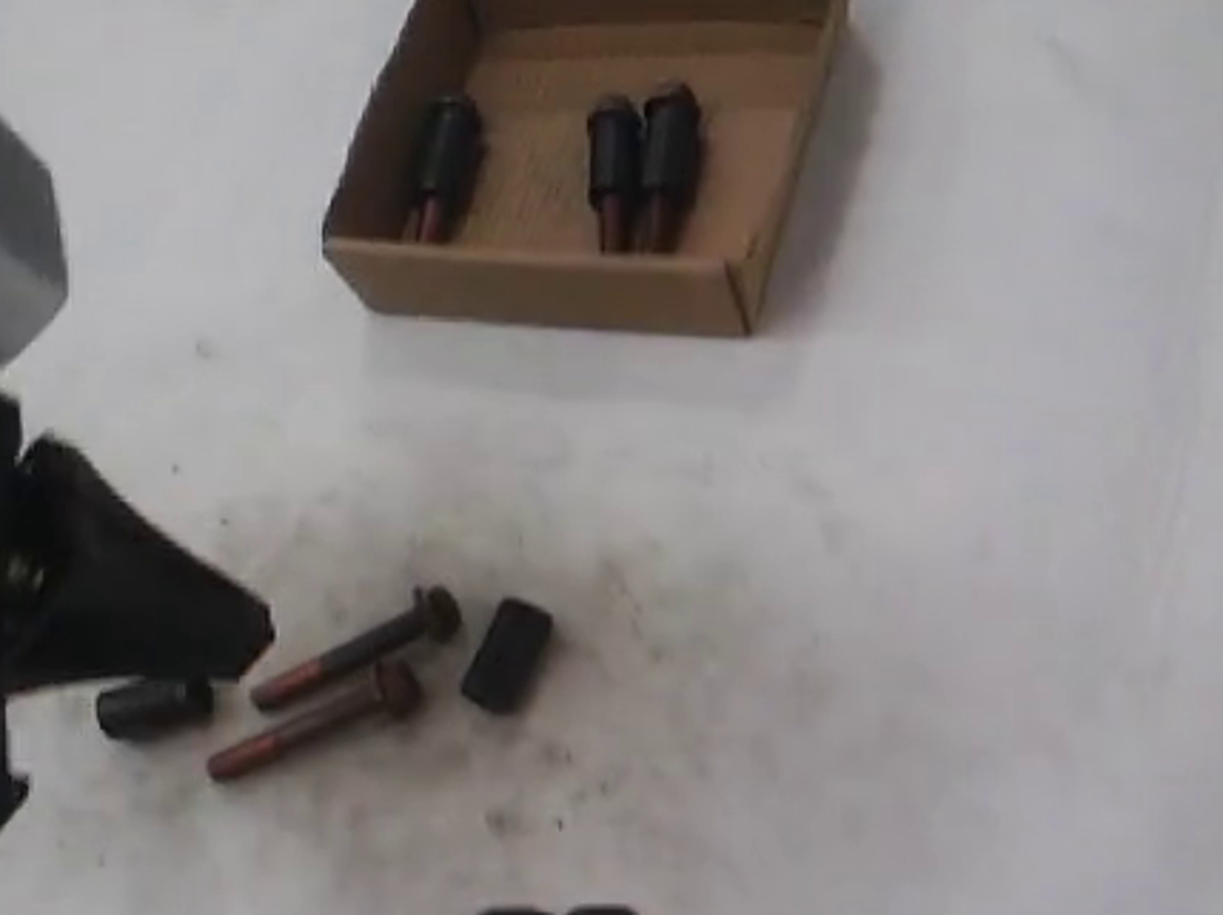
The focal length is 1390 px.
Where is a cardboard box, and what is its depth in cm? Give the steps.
Location: (534, 280)
Edge pixels: (349, 148), (799, 170)
Apparent span = √((799 - 349)² + (170 - 148)²) = 451 px
Physical span ≈ 16.7 cm
Depth = focal length × physical span / apparent span = 1390 × 16.7 / 451 = 51.5 cm
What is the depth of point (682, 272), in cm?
44.5
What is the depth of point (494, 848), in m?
0.420
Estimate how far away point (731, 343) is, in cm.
47.6
